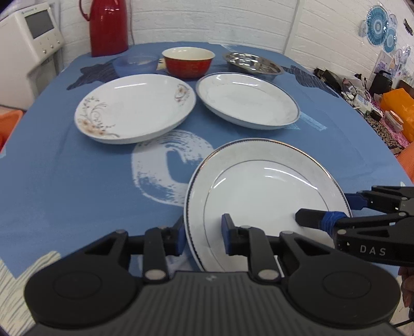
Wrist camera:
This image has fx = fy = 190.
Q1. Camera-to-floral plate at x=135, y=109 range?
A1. 28.1 cm

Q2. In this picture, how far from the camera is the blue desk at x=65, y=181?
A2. 18.3 cm

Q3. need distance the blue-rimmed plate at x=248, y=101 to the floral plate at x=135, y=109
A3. 20.0 cm

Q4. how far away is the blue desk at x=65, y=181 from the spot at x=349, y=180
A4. 40.4 cm

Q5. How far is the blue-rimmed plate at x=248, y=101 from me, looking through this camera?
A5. 33.4 cm

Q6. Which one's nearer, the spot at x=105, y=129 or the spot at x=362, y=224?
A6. the spot at x=362, y=224

